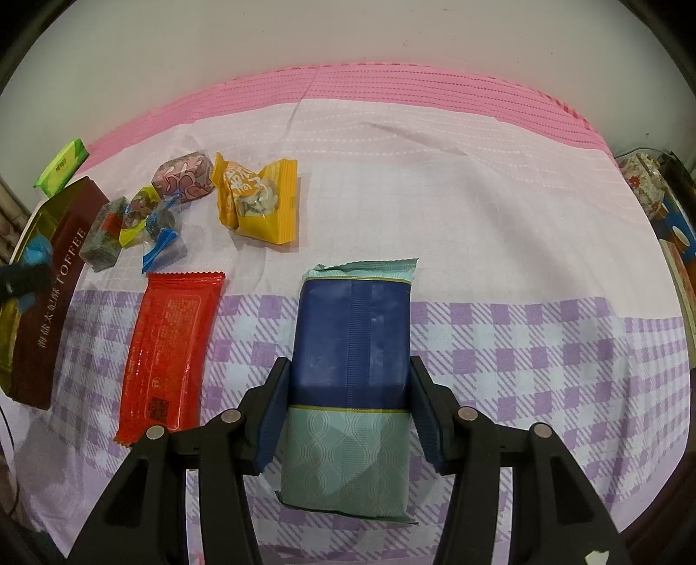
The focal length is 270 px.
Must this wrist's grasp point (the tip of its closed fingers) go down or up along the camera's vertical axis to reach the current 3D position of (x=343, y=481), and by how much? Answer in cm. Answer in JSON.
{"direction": "down", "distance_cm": 3.6}

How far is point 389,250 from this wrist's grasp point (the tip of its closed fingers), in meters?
0.068

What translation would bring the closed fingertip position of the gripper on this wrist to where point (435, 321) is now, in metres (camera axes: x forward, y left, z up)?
(0.001, -0.043, 0.022)

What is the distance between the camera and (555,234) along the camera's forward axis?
15.1cm

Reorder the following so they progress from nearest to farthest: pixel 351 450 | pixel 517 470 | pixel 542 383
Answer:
1. pixel 517 470
2. pixel 351 450
3. pixel 542 383

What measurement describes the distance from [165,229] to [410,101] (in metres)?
0.277

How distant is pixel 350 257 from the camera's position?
0.147m

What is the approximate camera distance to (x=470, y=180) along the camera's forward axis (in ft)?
0.566

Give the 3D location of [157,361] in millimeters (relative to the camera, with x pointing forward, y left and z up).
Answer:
(111, 101, -36)

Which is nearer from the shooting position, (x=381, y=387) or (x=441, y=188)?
(x=381, y=387)

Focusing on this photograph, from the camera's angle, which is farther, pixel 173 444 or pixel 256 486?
pixel 256 486

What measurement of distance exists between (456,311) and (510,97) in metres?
0.371

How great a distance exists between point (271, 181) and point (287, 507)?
0.568 feet

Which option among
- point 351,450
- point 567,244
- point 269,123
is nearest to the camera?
point 351,450

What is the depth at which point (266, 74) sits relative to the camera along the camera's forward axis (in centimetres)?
30.0

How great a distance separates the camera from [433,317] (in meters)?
0.131

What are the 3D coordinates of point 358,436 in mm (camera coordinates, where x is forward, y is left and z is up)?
(91, -4, -55)

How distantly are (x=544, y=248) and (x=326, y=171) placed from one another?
0.166 m

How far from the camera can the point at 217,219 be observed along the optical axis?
6.53 inches

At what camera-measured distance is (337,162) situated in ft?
0.608

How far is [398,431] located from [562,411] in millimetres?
103

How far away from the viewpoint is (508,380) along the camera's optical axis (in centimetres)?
11.4

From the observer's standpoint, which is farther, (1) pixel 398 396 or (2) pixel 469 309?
(2) pixel 469 309

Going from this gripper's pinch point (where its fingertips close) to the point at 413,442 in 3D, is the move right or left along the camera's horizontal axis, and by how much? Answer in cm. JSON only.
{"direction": "right", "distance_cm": 2.9}

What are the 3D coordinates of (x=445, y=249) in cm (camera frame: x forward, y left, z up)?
(14.8, -5.8, 2.6)

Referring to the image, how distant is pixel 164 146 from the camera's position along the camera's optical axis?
0.232 m

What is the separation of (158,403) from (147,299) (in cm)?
6.4
